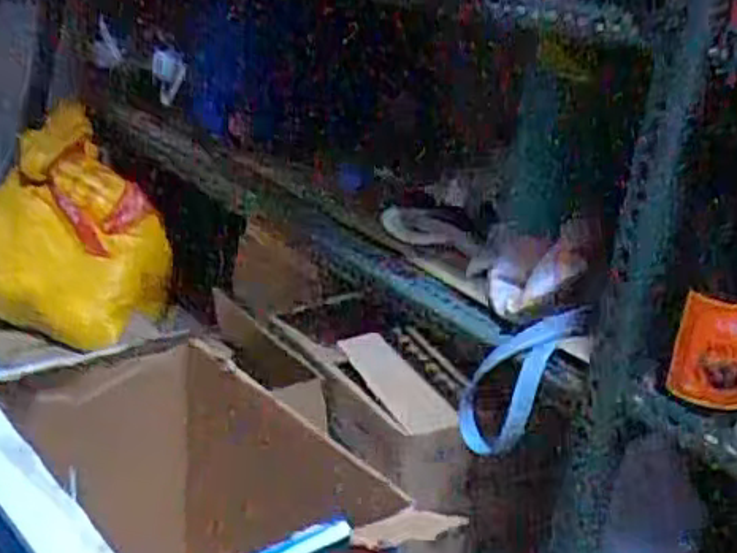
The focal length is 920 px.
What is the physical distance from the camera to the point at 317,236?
3.839ft

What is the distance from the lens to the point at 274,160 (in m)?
1.059

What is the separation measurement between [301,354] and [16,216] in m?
0.731

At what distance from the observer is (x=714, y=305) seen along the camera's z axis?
2.482 feet

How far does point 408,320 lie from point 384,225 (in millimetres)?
125

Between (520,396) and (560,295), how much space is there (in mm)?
114

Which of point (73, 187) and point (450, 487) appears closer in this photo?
point (450, 487)

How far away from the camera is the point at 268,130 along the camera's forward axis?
105.2 cm

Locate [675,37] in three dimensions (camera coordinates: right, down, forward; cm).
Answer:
(24.2, -18.8, 73.1)

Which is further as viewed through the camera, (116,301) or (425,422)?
(116,301)

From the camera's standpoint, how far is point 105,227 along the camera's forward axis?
1633 mm

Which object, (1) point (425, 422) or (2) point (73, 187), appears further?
(2) point (73, 187)

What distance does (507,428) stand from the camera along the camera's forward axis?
969 mm

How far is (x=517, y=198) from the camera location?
1122mm

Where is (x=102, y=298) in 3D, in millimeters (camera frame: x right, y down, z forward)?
(-471, 39, 1616)

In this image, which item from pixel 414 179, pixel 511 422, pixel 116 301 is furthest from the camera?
pixel 116 301

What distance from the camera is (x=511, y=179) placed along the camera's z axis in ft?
3.597

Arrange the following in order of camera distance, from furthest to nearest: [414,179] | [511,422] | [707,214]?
[414,179]
[511,422]
[707,214]

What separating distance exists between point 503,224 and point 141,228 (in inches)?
28.95

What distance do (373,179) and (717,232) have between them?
16.92 inches

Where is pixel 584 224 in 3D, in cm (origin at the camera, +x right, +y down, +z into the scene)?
(21.9, -5.3, 93.8)

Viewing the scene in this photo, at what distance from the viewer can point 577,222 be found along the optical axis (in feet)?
3.072

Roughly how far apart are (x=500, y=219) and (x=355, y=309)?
0.217 metres
